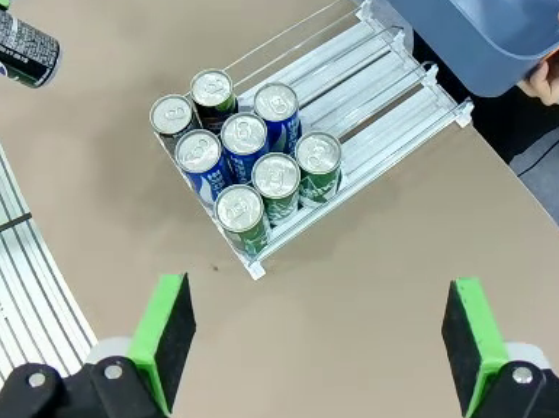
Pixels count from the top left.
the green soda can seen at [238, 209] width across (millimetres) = 52
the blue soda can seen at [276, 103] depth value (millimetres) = 589
